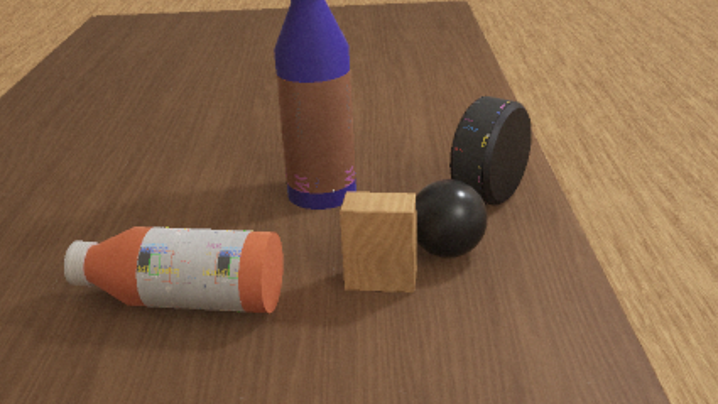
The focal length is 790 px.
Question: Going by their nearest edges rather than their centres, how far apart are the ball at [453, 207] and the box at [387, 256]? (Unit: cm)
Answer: 0.6

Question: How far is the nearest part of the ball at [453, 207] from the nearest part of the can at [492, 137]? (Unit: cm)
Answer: 2.3

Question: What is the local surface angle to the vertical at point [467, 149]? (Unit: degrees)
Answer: 22

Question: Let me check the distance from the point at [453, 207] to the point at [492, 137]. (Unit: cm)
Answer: 8.0

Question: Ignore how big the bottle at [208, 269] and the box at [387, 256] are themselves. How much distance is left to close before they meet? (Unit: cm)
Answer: 4.3

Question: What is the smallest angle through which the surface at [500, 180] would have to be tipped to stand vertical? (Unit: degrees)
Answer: 0

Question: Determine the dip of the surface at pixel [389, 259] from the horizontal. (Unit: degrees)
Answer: 90

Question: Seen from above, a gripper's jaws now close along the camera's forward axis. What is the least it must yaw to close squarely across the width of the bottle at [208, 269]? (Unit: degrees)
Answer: 9

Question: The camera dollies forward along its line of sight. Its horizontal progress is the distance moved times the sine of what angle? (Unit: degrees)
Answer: 62

